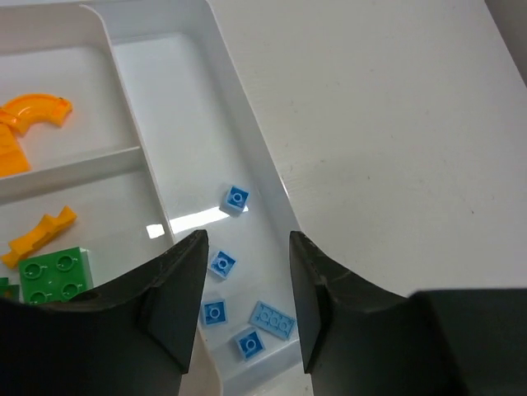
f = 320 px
How far ahead of your fingertips is the curved orange lego near column 50, row 226, counting only the way the gripper faces in centimeters? Leave out the unit.
Answer:
2.4
In which lateral direction, left or right, does the curved orange lego near column 50, row 226 sit relative to the gripper?
Answer:
left
Which side of the fingers is the small blue brick near column 266, row 317 on, and how far over in centimeters? Leave out the unit. Use signs: + is left.
Answer:
-0.7
how far to the small blue lego near column 212, row 309 from the fingertips
[centimeters] Leave out the unit.
Answer:
8.8
